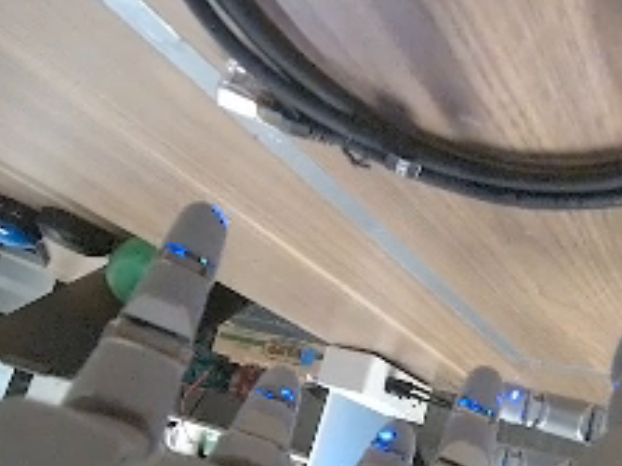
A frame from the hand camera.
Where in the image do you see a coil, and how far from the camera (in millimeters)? <475, 32>, 195 millimeters
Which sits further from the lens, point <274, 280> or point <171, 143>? point <274, 280>
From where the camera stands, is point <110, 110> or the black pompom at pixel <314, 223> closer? This image doesn't seem to have a black pompom in it.
